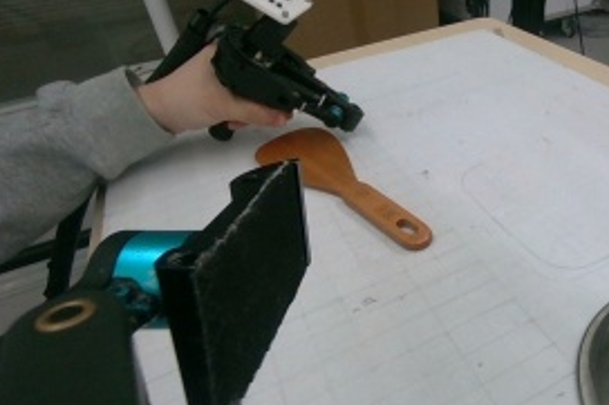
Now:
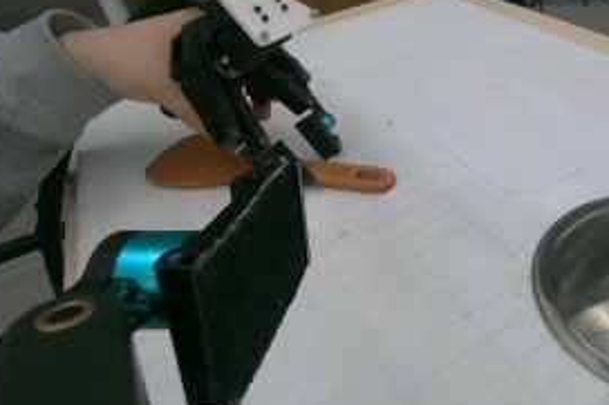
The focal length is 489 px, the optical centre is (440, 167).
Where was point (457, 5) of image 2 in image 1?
[500, 44]
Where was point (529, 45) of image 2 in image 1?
[575, 94]
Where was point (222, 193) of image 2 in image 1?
hidden
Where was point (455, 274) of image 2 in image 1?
[490, 361]
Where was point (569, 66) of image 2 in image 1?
out of view
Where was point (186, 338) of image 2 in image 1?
on the gripper
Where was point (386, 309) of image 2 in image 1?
[412, 398]
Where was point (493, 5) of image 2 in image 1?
[538, 46]
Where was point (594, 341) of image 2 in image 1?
out of view
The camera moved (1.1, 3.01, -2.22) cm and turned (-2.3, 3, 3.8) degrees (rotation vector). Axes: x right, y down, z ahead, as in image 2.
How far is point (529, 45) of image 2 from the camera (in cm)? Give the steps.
Match in image 1: (575, 94)
Lens distortion: small
Without the rotation = (575, 94) rotated by (2.3, -3, -3.8) degrees = (543, 67)
Shift in y = 67 - 45 = 22 px
Pixels from centre = 67 - 167 = -100 px
Depth = (focal length × move down - pixels from centre × move ahead) / shift = (489 × 3.01 - (-100) × (-2.22)) / 22 = (1471.89 - 222) / 22 = 1249.89 / 22 = 56.8 cm
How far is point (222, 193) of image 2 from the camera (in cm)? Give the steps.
Match in image 1: hidden, so can't triangulate
Depth by eye ≈ 38.9 cm
